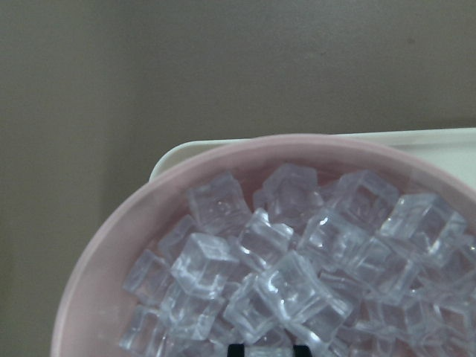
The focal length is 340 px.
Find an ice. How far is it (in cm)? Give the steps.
Location: (205, 263)
Opposite edges: (188, 293), (220, 238)
Apparent span = √((220 − 188)² + (293 − 238)²) = 64 px
Real span ≈ 3.1 cm
Distance from the camera = focal length × real span ÷ apparent span = 340 × 3.1 ÷ 64 = 16.5 cm
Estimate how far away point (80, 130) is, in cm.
24.2
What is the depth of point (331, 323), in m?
0.159
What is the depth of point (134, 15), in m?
0.234
